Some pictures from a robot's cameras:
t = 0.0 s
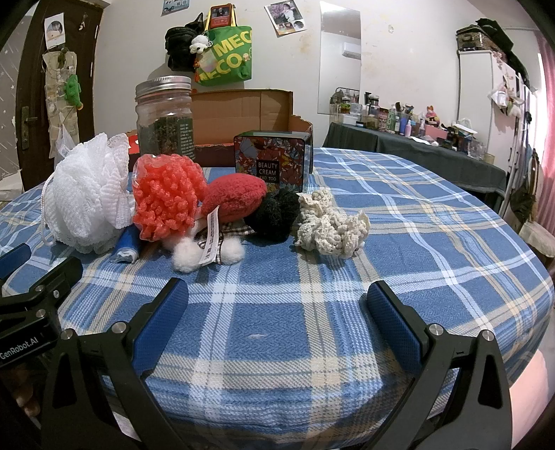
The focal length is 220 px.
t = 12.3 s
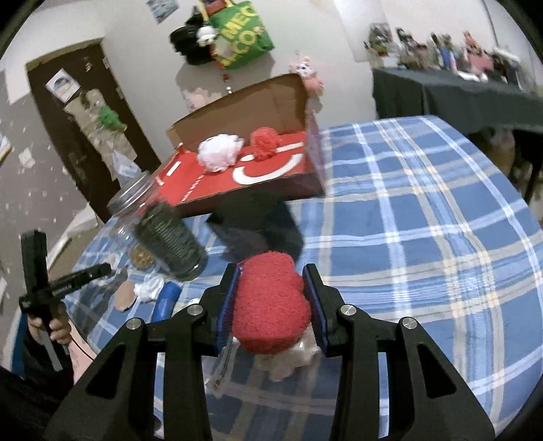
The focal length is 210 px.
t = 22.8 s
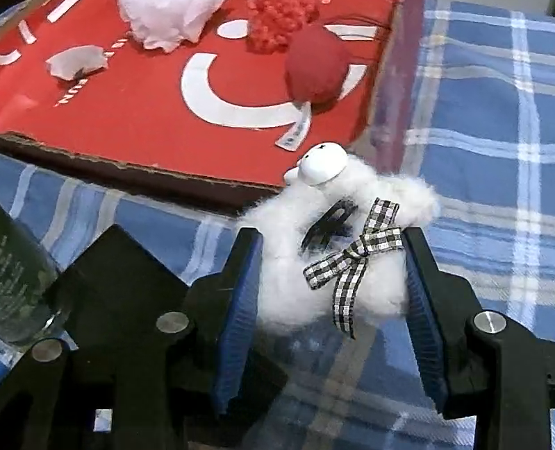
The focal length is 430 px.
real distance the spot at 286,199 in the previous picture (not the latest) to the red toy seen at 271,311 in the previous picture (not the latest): 0.20 m
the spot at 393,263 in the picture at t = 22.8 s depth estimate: 0.11 m
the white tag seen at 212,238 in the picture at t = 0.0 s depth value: 0.11 m
